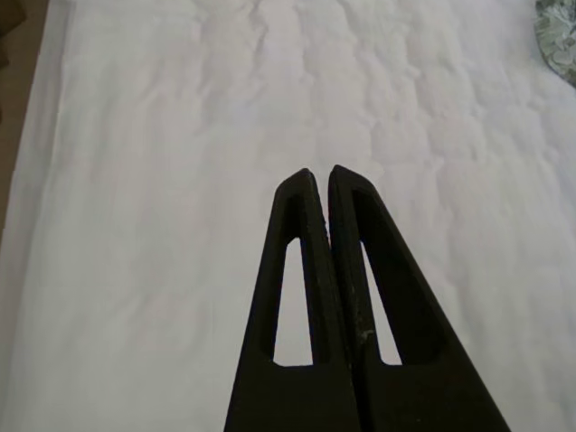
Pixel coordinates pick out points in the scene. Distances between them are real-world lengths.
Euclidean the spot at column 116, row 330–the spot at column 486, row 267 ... 377 millimeters.
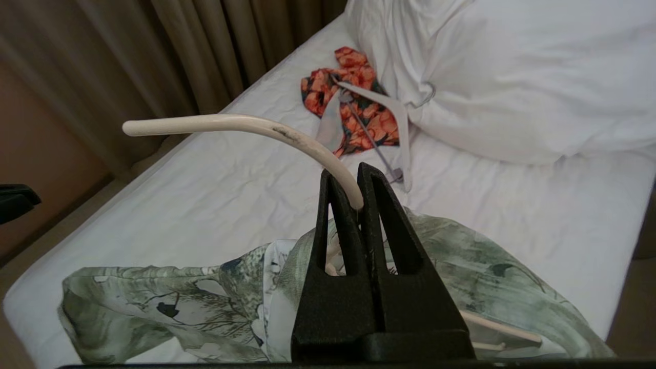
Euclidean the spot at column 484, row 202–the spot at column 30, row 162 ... 1750 millimeters.
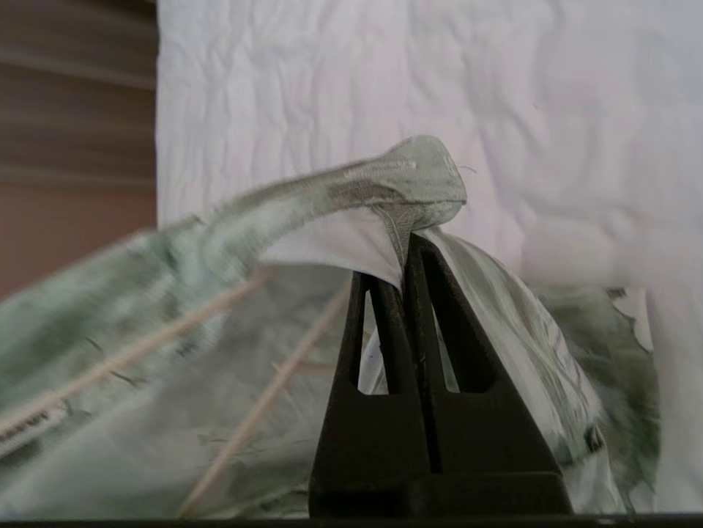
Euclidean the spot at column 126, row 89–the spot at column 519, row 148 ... 1482 millimeters.
